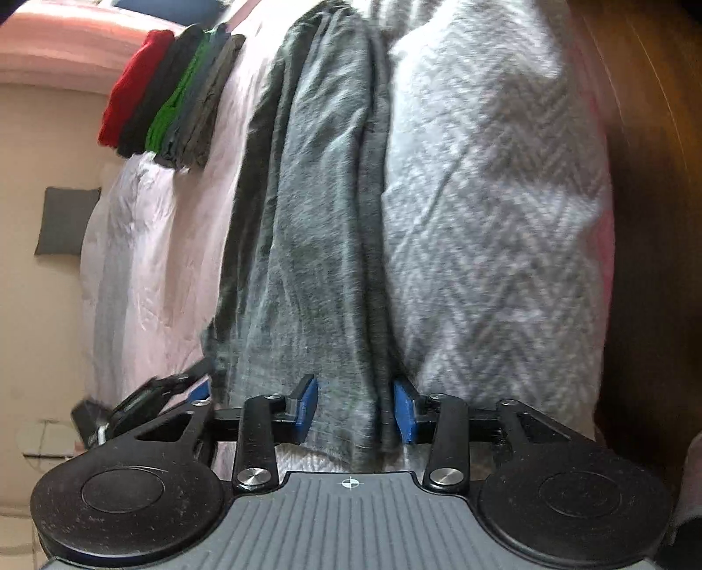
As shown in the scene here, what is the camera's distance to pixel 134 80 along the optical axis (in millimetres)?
397

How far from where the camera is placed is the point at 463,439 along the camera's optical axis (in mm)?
70

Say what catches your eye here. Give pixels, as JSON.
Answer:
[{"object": "grey-and-white herringbone throw", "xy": [496, 219]}, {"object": "heathered grey garment", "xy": [316, 228]}]

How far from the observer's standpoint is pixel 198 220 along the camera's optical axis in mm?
540

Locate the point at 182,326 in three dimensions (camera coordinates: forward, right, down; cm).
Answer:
(54.6, -30.7, 5.5)

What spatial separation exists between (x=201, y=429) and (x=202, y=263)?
47.1 centimetres

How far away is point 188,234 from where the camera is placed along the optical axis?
0.571 metres

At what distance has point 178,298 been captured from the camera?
58.0cm

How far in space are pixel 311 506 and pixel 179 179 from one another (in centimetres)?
82.1

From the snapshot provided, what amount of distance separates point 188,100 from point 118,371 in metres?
1.205

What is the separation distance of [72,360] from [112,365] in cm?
63.6

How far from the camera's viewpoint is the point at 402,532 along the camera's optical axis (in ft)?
0.141

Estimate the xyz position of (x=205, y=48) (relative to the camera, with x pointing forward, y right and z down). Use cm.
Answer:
(44.9, -27.7, -48.4)

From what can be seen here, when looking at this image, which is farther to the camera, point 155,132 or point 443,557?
point 155,132

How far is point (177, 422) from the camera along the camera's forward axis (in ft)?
0.248

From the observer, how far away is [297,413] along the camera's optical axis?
0.299ft

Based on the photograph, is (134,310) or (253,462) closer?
(253,462)

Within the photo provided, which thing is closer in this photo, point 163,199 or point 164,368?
point 164,368
